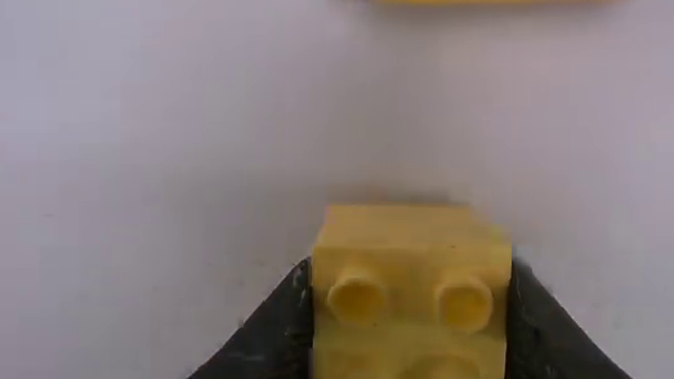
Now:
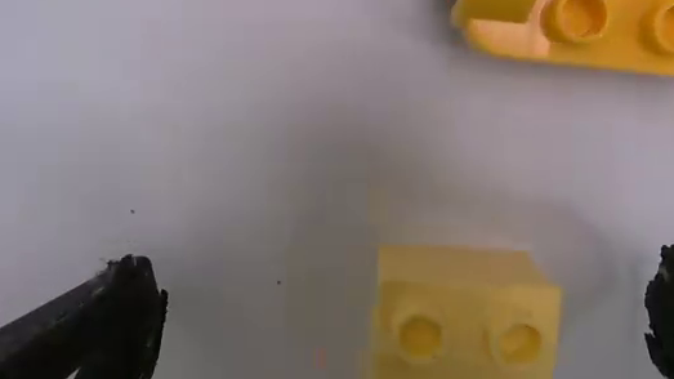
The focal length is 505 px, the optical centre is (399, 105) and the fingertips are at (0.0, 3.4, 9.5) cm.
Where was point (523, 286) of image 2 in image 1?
[462, 242]
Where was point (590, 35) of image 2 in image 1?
out of view
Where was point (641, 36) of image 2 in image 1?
out of view
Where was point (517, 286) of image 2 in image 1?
[459, 242]
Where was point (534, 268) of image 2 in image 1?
[479, 223]
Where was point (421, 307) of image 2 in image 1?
[358, 273]
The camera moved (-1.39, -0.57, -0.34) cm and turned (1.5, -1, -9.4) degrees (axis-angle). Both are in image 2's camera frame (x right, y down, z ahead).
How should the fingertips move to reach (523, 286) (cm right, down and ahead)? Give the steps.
Match in image 1: (462, 242)
Lens distortion: small
Without the rotation = (462, 242) rotated by (-1.5, 1, 9.4) degrees = (447, 266)
Shift in x = 447 - 523 = -76 px
Pixels from centre = 447 - 399 = 48 px
Depth = (focal length * move right - pixels from centre * move ahead) / shift = (505 * (-1.39) - 48 * (-0.34)) / (-76) = (-701.95 - (-16.32)) / (-76) = -685.63 / (-76) = 9.0 cm
Right of the camera = (x - centre x) * depth / focal length = (523 - 399) * 9.0 / 505 = 2.2 cm
Down from the camera = (y - centre y) * depth / focal length = (286 - 105) * 9.0 / 505 = 3.2 cm
From the fingertips = (right, down, depth) - fingertips = (2.2, 3.2, 9.0) - (0.0, 3.4, 9.5) = (2.2, -0.2, -0.5) cm
Between the fingers? maybe
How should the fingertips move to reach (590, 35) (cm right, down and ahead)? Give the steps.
Match in image 1: out of view, so can't triangulate
Estimated depth ~ 8.1 cm
Right of the camera = (x - centre x) * depth / focal length = (590 - 399) * 8.1 / 505 = 3.1 cm
Down from the camera = (y - centre y) * depth / focal length = (35 - 105) * 8.1 / 505 = -1.1 cm
From the fingertips = (right, down, depth) - fingertips = (3.1, -1.1, 8.1) - (0.0, 3.4, 9.5) = (3.1, -4.5, -1.4) cm
Between the fingers? no
